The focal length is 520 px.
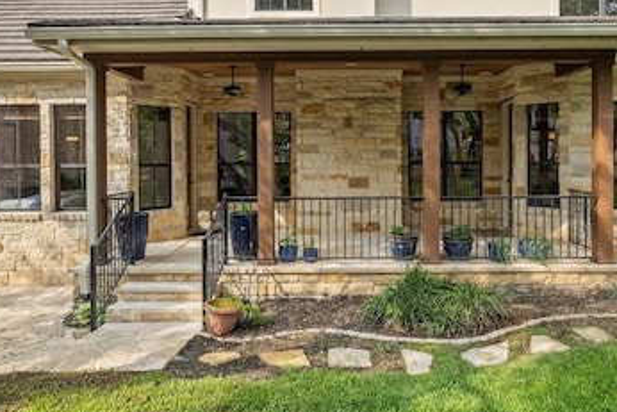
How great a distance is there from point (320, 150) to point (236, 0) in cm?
299

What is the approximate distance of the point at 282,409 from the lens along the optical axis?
12.6 feet

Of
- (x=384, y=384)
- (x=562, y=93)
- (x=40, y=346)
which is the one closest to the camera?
(x=384, y=384)

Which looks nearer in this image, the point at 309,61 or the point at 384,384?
the point at 384,384

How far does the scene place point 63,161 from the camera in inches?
332

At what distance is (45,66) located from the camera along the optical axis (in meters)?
7.80

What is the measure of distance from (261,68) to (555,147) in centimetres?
491

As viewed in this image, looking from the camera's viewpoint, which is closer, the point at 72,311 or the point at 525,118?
the point at 72,311

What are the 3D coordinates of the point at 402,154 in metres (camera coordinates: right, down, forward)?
(1.65, -0.92, 8.89)

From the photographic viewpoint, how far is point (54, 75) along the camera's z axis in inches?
318

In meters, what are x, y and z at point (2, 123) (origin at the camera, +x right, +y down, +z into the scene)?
(-4.75, -1.32, 8.42)

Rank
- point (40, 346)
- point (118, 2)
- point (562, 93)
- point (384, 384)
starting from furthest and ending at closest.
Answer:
1. point (118, 2)
2. point (562, 93)
3. point (40, 346)
4. point (384, 384)

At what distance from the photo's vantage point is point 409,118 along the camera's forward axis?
956 centimetres

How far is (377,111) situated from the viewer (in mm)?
8832

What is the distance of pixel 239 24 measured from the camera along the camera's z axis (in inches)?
237

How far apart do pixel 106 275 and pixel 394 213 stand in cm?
448

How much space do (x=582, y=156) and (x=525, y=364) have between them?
4.57m

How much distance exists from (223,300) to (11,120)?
16.5 ft

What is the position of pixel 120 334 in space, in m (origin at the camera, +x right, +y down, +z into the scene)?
(-2.00, 1.35, 5.90)

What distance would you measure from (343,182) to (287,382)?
5.04 meters

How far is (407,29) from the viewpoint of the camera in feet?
19.2

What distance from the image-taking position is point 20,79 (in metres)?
8.18

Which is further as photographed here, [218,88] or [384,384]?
[218,88]
